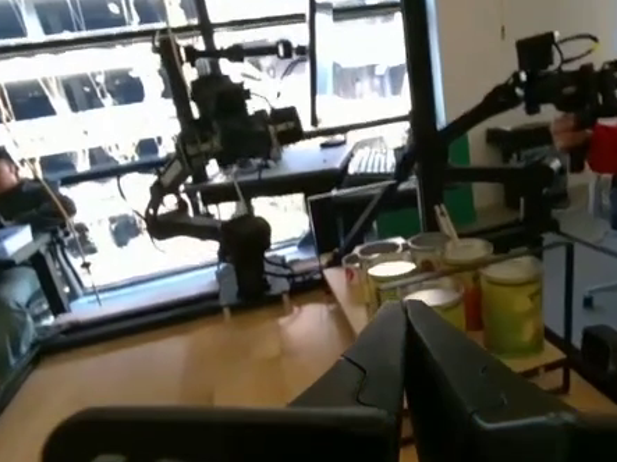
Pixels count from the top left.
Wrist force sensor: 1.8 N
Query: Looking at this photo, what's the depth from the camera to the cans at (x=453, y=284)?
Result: 46.8 cm
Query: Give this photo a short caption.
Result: Robot arms around a wooden table by bright windows
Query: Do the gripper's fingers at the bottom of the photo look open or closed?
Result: The gripper looks closed, with its black fingers together.
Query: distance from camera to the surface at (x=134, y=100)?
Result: 305.3 cm
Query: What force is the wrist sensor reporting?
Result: The wrist sensor is reporting a force of 1.8 N.
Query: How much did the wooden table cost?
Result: Can't tell from a photo.
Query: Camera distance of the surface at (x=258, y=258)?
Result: 83.2 cm
